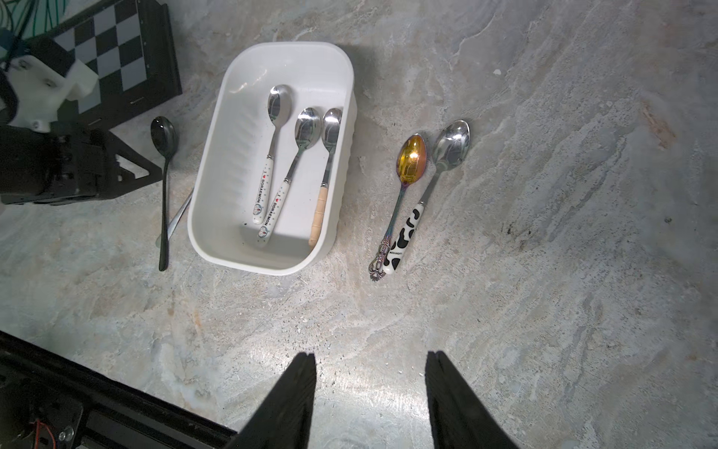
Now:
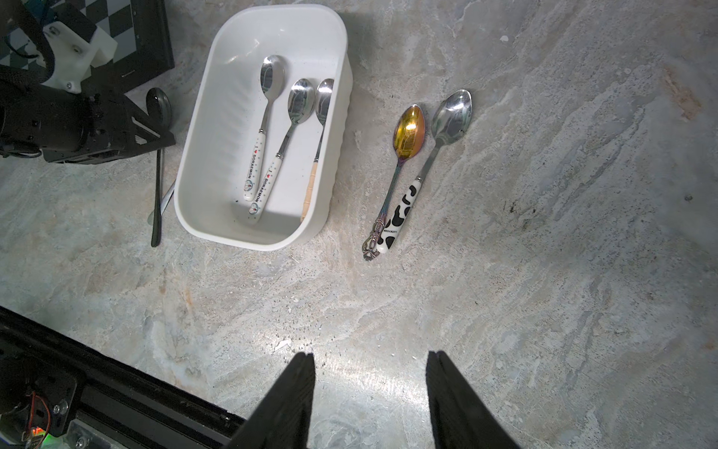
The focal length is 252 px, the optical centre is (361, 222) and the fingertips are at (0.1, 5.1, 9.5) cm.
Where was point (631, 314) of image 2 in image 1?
[621, 328]
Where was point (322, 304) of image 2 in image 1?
[330, 324]
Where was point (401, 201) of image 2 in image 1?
[406, 224]
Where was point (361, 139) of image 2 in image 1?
[366, 165]
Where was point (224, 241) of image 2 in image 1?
[233, 266]
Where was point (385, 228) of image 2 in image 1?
[391, 250]
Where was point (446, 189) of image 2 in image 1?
[447, 212]
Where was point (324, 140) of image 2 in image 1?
[333, 166]
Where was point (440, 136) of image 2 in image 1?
[441, 162]
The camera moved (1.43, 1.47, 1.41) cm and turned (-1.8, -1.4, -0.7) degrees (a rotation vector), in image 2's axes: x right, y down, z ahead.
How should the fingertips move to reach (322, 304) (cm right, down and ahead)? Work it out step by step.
Same point in image 1: (330, 324)
Lens distortion: small, but non-square pixels can throw off triangulation
Depth ~ 28.0 cm
Right of the camera ~ -4.4 cm
Down from the camera ~ 8.5 cm
From the fingertips = (right, down, depth) - fingertips = (-4.4, 8.5, 28.0) - (0.1, 5.1, 9.5) = (-4.5, 3.4, 18.5) cm
Between the fingers? no
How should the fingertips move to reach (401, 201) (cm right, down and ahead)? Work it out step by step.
Same point in image 1: (406, 224)
Lens distortion: small, but non-square pixels can throw off triangulation
Depth ~ 26.5 cm
Right of the camera ~ 4.2 cm
Down from the camera ~ -2.0 cm
From the fingertips = (right, down, depth) - fingertips = (4.2, -2.0, 26.5) - (0.1, 5.1, 9.5) = (4.1, -7.1, 17.0) cm
Between the fingers? no
